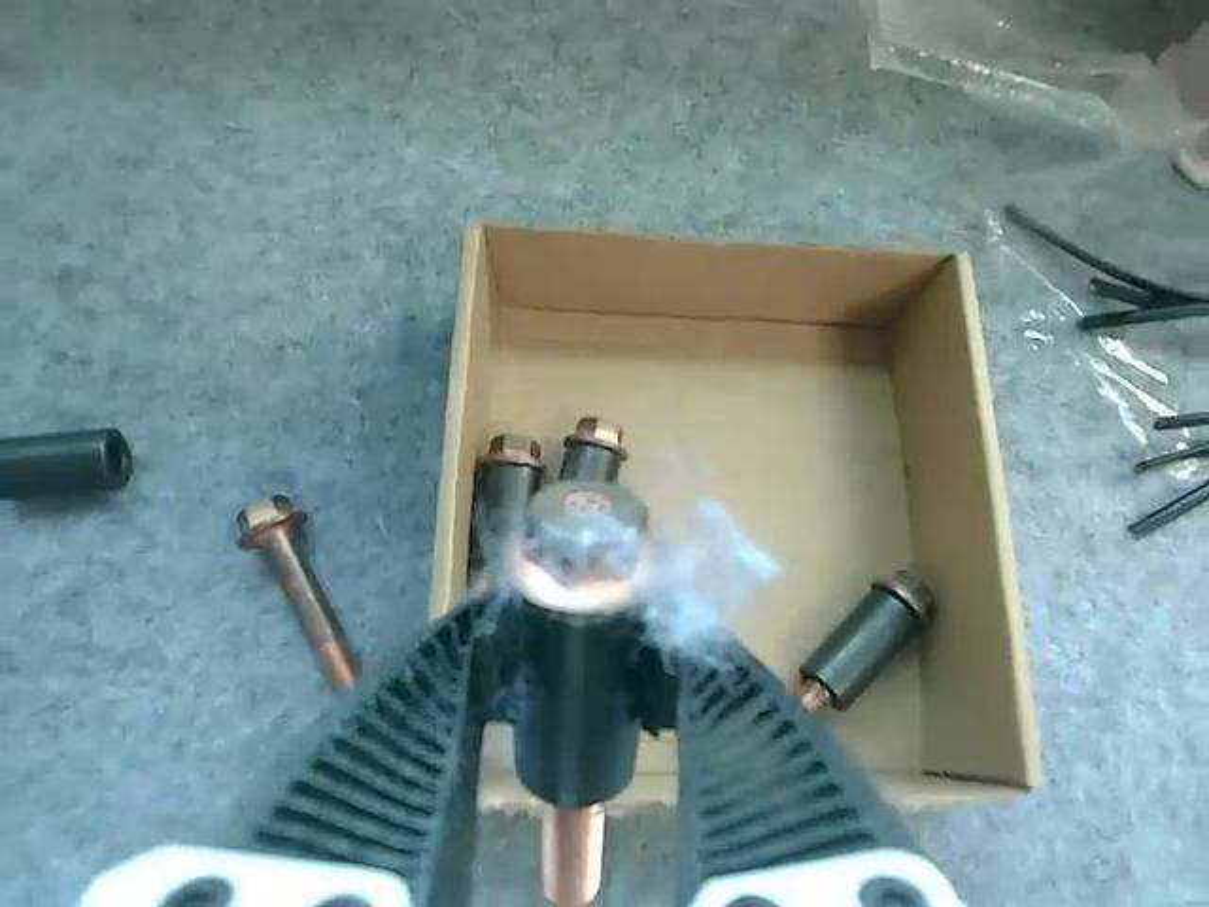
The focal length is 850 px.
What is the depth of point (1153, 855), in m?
0.259
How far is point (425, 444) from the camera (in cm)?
27.4
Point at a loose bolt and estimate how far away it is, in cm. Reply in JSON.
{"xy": [301, 590], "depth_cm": 24.6}
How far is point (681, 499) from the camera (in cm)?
27.6
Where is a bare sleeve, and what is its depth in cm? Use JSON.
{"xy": [59, 463], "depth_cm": 24.5}
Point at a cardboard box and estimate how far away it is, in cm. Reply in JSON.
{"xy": [707, 282], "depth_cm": 27.4}
